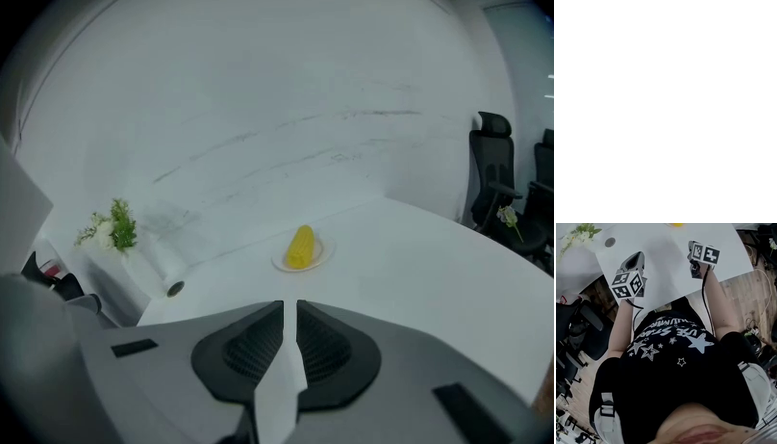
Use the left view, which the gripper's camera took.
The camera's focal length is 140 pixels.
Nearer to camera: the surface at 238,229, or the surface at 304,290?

The surface at 304,290.

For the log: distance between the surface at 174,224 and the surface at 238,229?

About 22.1 centimetres.

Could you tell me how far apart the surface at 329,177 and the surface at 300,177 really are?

About 9.8 centimetres.

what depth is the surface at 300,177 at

About 43.8 centimetres.

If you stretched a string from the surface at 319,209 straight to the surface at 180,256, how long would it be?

About 53.6 centimetres.

